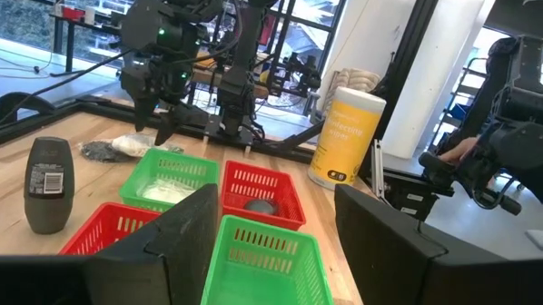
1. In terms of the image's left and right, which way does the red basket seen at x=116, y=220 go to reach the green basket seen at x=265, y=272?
right
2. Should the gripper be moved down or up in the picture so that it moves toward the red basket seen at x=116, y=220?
down
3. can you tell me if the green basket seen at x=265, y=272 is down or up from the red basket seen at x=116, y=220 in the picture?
down
